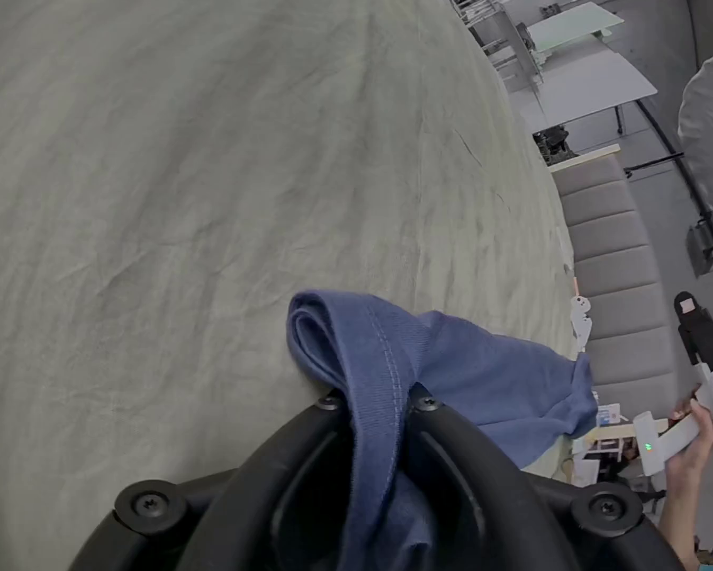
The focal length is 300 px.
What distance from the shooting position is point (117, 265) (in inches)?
2.72

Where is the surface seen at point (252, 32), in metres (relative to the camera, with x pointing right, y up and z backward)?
(-0.055, 0.123, -0.108)

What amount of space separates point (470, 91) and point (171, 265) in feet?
1.606

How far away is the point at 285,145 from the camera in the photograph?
118mm

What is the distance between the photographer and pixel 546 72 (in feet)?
8.049

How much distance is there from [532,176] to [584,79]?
2.970 m

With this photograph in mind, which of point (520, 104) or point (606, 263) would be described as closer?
point (606, 263)

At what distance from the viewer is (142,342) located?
7.2cm

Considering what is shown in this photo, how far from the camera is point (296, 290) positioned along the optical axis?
0.114 metres

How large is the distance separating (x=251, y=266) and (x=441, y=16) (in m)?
0.686

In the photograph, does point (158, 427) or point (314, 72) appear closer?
point (158, 427)

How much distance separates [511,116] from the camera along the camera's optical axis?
2.245 ft

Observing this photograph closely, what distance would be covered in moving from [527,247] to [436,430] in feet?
1.442

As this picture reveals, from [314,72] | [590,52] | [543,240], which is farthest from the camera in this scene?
[590,52]

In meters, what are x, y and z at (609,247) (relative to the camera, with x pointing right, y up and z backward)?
(0.959, 0.120, -0.871)

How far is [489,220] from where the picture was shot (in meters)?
0.299

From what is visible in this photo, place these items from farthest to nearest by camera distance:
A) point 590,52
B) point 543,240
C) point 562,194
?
1. point 590,52
2. point 562,194
3. point 543,240

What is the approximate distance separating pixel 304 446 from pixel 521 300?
1.124 feet

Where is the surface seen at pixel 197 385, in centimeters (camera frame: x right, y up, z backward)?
(-4.8, -3.1, -8.1)

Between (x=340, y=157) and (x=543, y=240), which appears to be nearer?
(x=340, y=157)

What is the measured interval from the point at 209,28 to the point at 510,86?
158.18 inches

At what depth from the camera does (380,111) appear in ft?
0.584

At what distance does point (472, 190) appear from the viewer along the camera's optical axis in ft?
0.908
